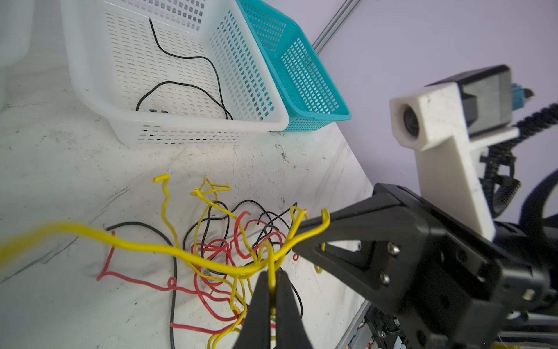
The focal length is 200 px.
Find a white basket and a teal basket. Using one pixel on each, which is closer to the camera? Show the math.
White basket: pixel (119, 63), depth ≈ 30.6 cm
Teal basket: pixel (314, 103), depth ≈ 59.0 cm
Depths: 30.6 < 59.0
Closer: white basket
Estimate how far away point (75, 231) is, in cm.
19.6
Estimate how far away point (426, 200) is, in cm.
14.3
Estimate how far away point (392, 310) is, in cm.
13.0
